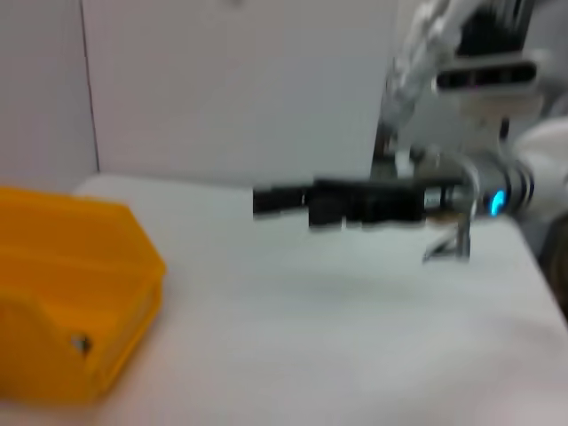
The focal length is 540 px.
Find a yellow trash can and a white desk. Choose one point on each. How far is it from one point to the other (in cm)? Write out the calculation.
Yellow trash can: pixel (71, 302), depth: about 50.7 cm
White desk: pixel (311, 337), depth: about 49.9 cm
Difference in the image plane: about 22.5 cm
Depth difference = 50.7 - 49.9 = 0.8 cm
Total distance = sqrt(difference in the image plane^2 + depth difference^2) = sqrt(22.5^2 + 0.8^2) = 22.5 cm
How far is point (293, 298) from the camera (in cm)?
55.1
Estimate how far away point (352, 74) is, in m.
0.712
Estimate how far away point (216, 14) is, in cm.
69.7
